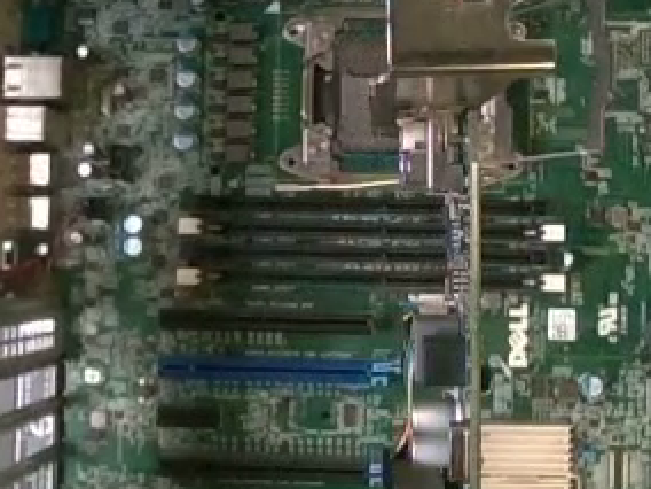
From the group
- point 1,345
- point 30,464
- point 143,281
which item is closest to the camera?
point 1,345

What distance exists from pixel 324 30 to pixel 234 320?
128mm

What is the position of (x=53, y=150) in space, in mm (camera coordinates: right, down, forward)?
(-113, -39, 380)

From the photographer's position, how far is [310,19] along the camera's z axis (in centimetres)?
38.6

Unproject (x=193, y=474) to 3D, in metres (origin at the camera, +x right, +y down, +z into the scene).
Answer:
(-0.056, 0.097, 0.386)

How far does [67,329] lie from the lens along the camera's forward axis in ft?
1.290

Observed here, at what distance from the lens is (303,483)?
15.02 inches

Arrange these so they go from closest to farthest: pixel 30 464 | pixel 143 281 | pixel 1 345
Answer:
pixel 1 345
pixel 30 464
pixel 143 281

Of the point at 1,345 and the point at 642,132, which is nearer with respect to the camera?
the point at 1,345

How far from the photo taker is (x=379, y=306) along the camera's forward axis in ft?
1.252

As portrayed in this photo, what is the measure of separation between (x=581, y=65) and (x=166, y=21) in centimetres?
17.9

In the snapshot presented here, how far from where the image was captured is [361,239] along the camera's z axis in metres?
0.381

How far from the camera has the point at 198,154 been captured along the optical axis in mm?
389

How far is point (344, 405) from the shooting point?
38.2cm

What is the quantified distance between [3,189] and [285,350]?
5.20 inches

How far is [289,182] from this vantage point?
1.264 ft

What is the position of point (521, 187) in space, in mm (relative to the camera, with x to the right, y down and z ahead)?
(83, -24, 379)

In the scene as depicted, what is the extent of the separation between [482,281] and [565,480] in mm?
90

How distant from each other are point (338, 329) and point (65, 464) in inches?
5.17

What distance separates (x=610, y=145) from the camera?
37.6cm

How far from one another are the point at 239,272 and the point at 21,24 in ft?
0.462

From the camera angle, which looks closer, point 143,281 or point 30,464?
point 30,464

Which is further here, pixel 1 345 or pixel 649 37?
pixel 649 37
